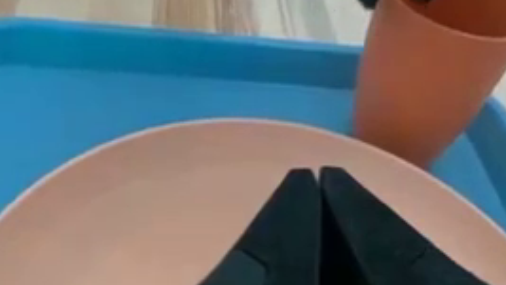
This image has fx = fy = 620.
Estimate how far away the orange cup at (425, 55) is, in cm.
30.6
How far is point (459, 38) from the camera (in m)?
0.278
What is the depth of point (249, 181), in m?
0.305
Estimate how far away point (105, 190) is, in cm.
27.6
